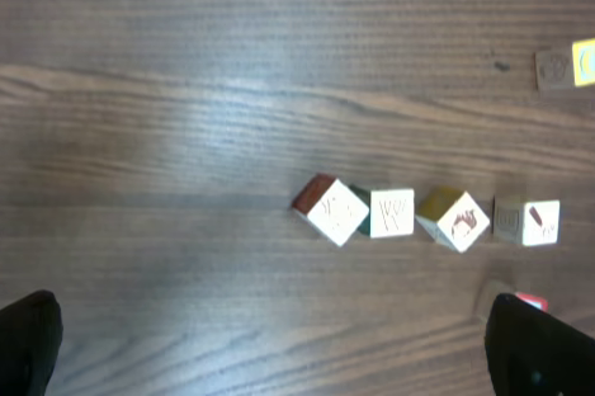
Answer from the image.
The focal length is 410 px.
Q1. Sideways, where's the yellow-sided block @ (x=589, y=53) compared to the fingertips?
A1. 22.3 centimetres to the right

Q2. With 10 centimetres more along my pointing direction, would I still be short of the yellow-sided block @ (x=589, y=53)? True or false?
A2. True

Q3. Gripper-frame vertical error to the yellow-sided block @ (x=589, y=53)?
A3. 1.9 centimetres up

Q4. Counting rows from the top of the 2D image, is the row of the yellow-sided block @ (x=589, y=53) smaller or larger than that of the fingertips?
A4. Smaller

